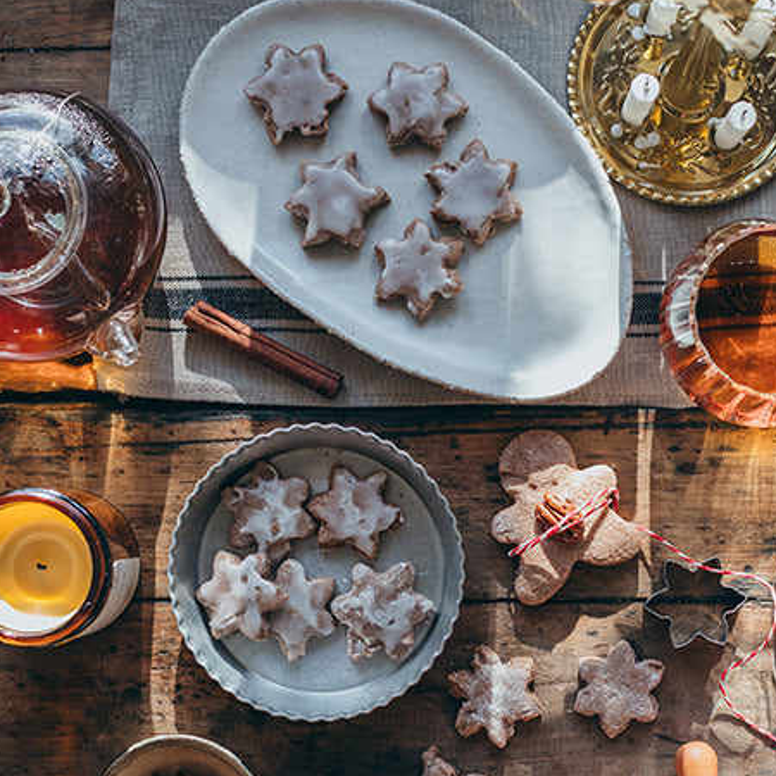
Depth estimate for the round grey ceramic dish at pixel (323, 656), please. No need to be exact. Around 0.72 meters.
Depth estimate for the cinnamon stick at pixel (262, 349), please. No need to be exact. Around 0.72 meters.
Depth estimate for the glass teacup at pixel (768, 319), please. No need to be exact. Around 0.68 meters.
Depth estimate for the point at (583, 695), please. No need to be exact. Around 0.72 meters.
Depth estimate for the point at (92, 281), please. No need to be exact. Around 0.66 meters.
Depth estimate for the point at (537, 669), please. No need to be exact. Around 0.73 meters.
